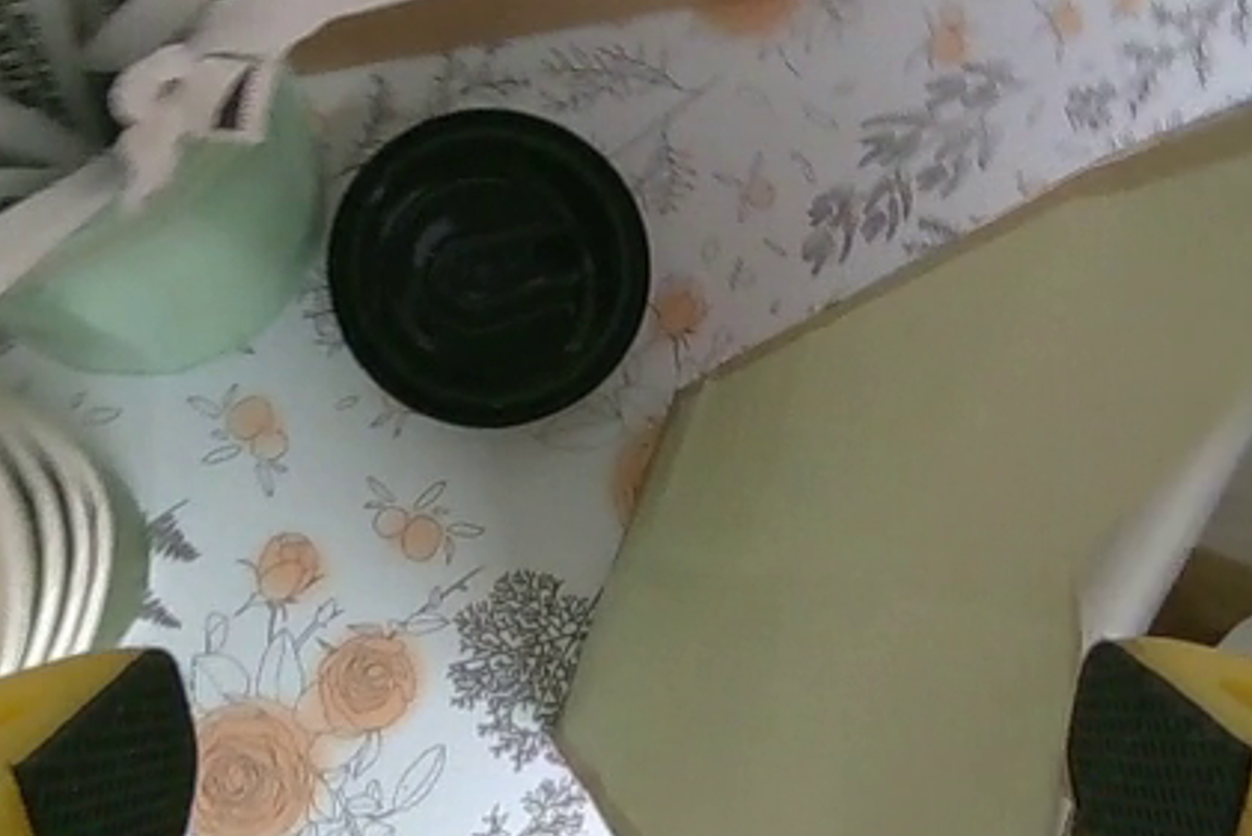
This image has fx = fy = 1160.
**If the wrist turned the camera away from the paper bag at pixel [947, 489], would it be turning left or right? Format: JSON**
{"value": "left"}

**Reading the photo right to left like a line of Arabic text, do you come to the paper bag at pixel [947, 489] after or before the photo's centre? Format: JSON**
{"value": "before"}

